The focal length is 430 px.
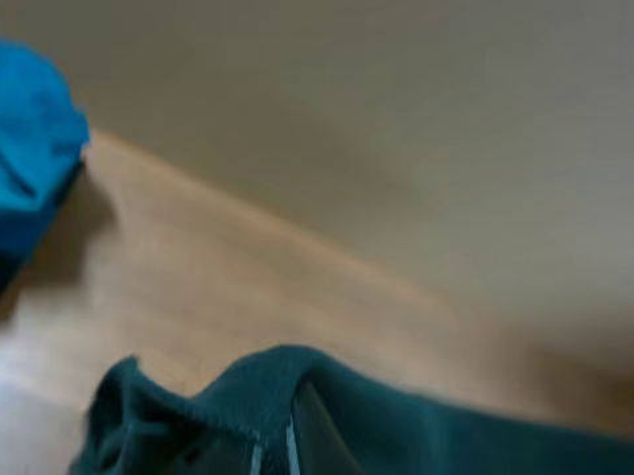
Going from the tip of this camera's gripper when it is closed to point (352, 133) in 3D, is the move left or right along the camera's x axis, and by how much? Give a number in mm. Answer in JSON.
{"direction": "right", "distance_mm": 54}

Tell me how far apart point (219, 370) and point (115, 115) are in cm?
39.6

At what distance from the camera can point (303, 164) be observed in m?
0.63

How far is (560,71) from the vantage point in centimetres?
48.6

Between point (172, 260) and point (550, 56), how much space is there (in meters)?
0.51

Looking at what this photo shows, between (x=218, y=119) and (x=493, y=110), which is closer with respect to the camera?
(x=493, y=110)

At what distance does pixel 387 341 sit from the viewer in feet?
2.22

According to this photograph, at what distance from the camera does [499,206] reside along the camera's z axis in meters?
0.64

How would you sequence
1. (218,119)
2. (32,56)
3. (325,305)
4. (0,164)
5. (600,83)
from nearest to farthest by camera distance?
(0,164) → (32,56) → (600,83) → (218,119) → (325,305)

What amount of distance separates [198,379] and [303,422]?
464mm

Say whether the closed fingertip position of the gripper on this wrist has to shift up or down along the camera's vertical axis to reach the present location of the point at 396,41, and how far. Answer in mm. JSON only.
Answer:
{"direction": "up", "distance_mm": 252}

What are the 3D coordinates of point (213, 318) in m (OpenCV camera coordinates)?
(-0.135, 0.105, 0.546)

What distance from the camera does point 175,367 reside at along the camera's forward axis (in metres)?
0.48

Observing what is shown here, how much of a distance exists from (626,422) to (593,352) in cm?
15.0

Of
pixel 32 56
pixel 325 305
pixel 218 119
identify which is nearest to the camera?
pixel 32 56

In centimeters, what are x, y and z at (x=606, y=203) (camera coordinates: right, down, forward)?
(38.8, -4.5, 60.6)

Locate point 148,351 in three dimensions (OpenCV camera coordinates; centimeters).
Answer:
(-19.4, 13.2, 47.8)

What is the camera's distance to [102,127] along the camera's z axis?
62.5 centimetres

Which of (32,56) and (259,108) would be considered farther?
(259,108)

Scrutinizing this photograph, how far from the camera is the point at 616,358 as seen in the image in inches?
33.99

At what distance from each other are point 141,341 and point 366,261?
1.343 ft

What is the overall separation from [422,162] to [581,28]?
220 millimetres

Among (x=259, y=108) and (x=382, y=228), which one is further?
(x=382, y=228)

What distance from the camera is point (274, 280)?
634 mm

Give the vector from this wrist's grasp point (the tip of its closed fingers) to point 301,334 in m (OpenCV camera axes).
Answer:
(-0.013, 0.103, 0.508)

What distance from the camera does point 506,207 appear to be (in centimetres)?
63.3

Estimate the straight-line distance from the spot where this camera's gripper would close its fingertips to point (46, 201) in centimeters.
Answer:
40.0
